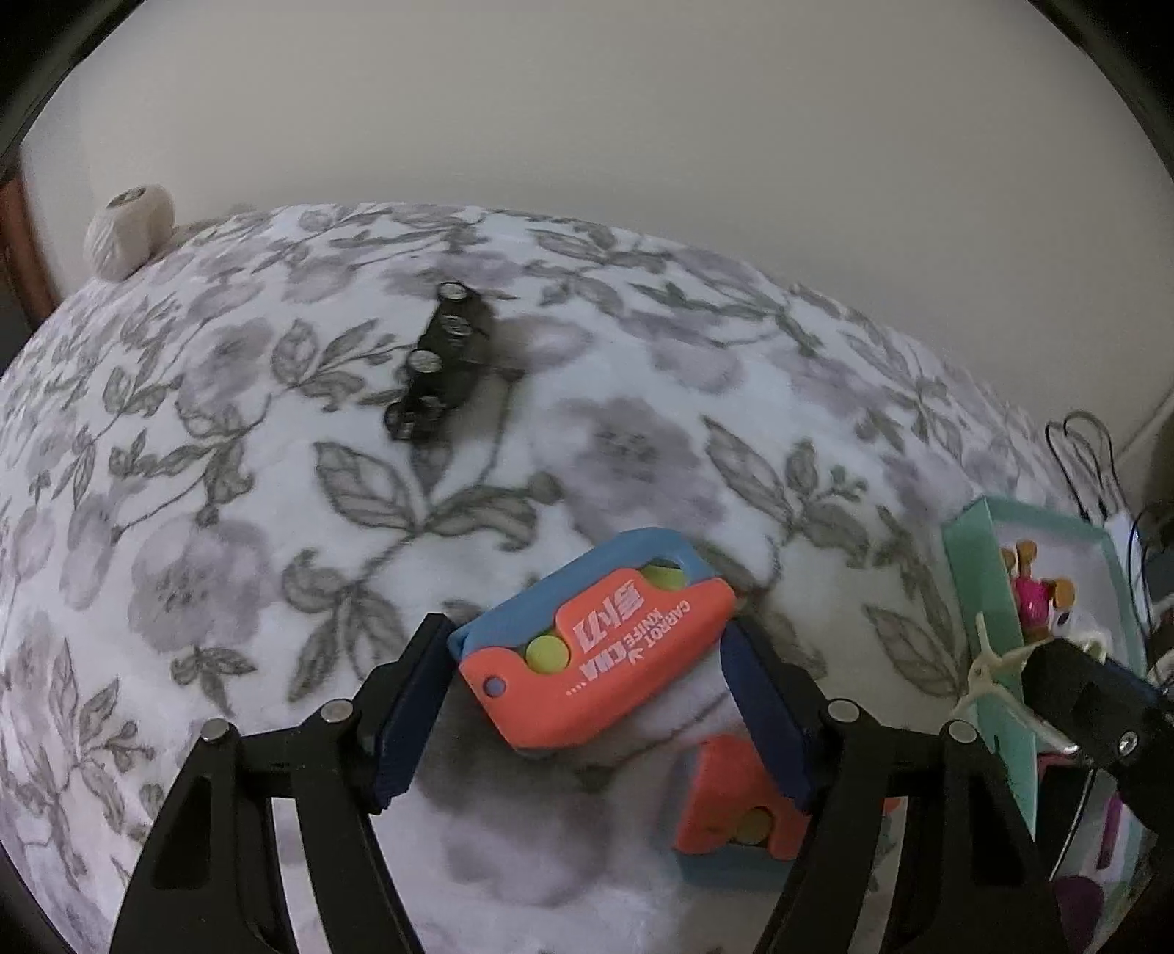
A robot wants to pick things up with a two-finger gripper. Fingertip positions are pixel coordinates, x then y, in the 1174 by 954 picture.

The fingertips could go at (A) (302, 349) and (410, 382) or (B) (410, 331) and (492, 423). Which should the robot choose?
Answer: B

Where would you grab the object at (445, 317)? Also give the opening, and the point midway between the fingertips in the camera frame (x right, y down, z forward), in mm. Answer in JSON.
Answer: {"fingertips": [[401, 366], [504, 393]], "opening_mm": 46, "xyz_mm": [-52, -48, 163]}

